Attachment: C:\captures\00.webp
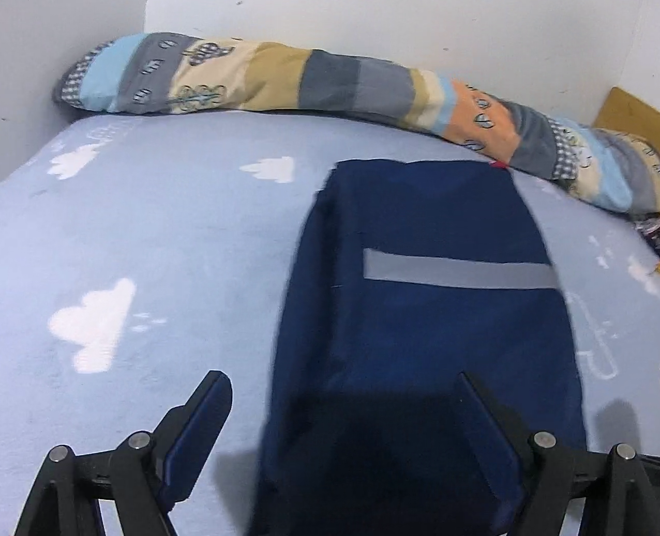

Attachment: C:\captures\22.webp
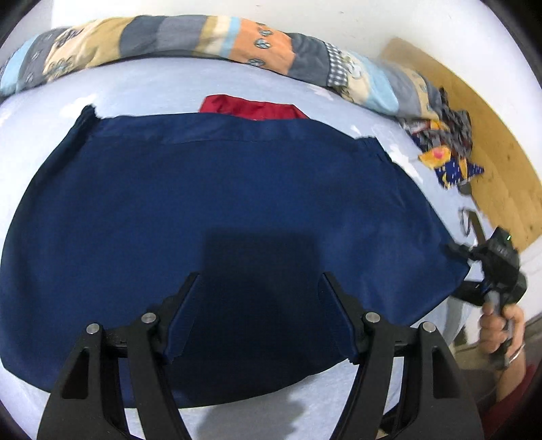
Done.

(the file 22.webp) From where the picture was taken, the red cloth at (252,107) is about 284 mm away.
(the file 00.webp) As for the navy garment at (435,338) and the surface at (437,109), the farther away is the surface at (437,109).
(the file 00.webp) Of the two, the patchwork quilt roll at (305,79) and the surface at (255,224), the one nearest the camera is the surface at (255,224).
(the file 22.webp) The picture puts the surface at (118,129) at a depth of 202 mm.
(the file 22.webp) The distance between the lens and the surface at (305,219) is 195 mm.
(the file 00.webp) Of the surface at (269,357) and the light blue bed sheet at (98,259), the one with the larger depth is the light blue bed sheet at (98,259).
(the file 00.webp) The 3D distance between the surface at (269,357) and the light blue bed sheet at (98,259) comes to 201 mm.
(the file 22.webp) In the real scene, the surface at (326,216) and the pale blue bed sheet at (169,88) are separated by 351 mm, point to point.
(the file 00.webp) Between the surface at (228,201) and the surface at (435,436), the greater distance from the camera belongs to the surface at (228,201).
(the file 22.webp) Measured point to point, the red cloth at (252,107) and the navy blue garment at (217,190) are 170 mm apart.
